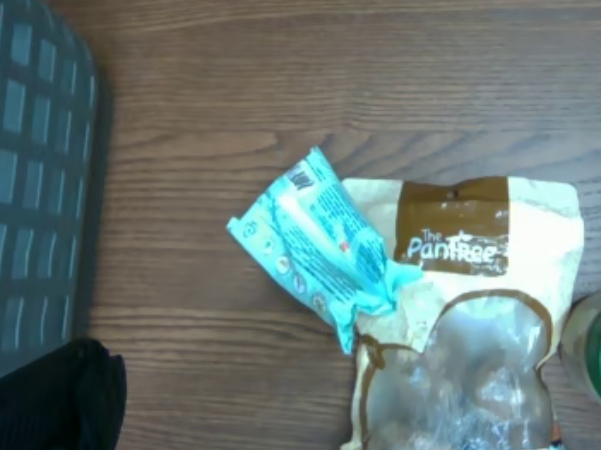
Getting the snack pouch seen at (452, 408) to the teal packet seen at (303, 233) means moving it which way on screen, right or left? Format: JSON
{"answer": "left"}

From the teal packet seen at (303, 233), is the snack pouch seen at (452, 408) down or up in the frame? Format: JSON
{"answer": "down"}

Can you tell me whether moving the gripper 110 mm forward would leave its fingertips short of the teal packet seen at (303, 233)? Format: JSON
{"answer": true}

